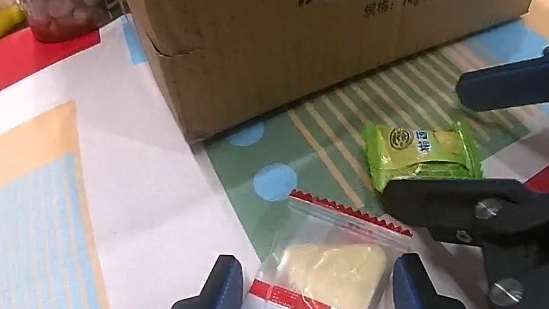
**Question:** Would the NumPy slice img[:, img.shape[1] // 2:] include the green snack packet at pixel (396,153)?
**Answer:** Yes.

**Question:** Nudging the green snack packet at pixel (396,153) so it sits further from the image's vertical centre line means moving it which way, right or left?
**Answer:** Right.

